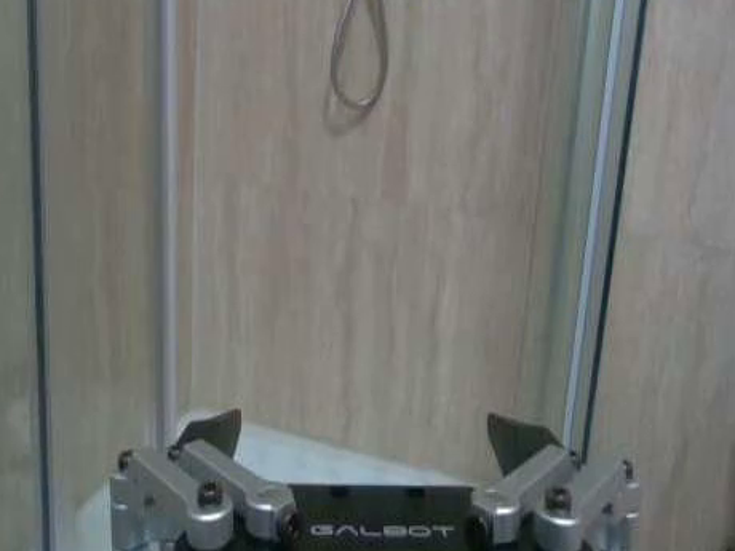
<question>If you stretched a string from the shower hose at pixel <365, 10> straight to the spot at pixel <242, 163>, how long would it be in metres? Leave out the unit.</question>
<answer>0.369</answer>
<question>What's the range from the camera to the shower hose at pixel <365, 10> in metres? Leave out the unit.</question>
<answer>1.085</answer>
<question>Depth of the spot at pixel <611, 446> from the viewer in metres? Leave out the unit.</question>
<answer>1.034</answer>
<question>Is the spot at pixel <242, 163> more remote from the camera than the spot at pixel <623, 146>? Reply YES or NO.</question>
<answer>YES.</answer>
